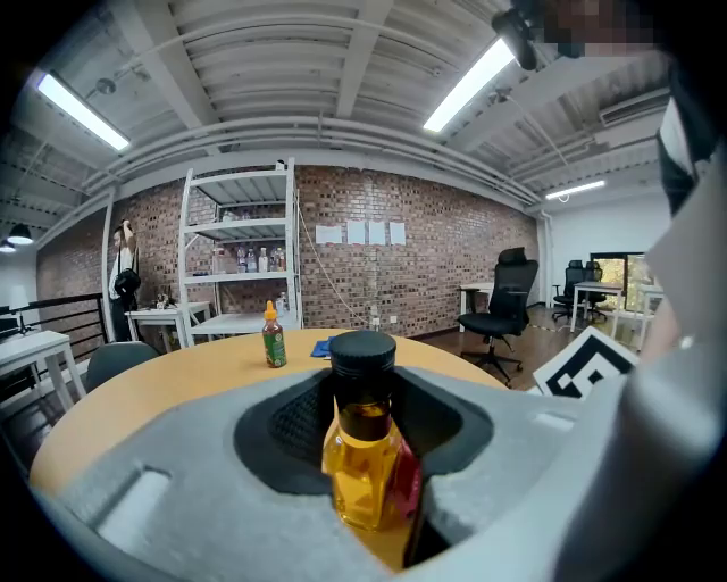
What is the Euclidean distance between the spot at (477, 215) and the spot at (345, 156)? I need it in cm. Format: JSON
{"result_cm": 239.9}
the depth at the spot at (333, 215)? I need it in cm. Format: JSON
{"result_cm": 194.0}
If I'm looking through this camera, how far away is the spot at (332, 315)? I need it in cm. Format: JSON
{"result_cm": 201.1}
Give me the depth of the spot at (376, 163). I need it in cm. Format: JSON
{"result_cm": 203.6}
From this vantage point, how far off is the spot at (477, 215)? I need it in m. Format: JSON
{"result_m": 2.595}
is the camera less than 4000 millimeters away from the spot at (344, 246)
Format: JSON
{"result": true}
